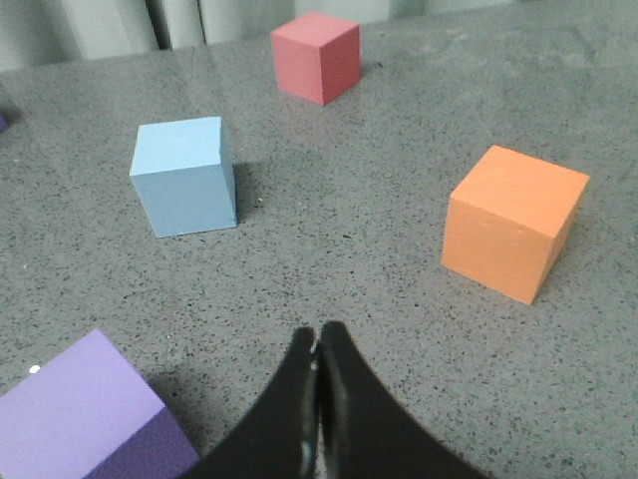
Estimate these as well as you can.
1. Looking through the wrist camera, on which side of the gripper would you find the smooth blue block near (x=182, y=177): right or left?
left
2. If you ran a tape measure from the lens to each object, which of the smooth blue block near (x=182, y=177) or the purple cube near (x=83, y=418) would give the smaller reading?
the purple cube
3. To shove the purple cube near (x=83, y=418) toward the middle of the image, which side of it do you press on, right or left?
left
4. Panning which way, right or left, would carry the smooth blue block near (x=182, y=177) out of view before it ever reaches the centre?
right
5. Does the smooth blue block near (x=182, y=177) fail to be nearer the camera than the purple cube near (x=83, y=418)?
yes
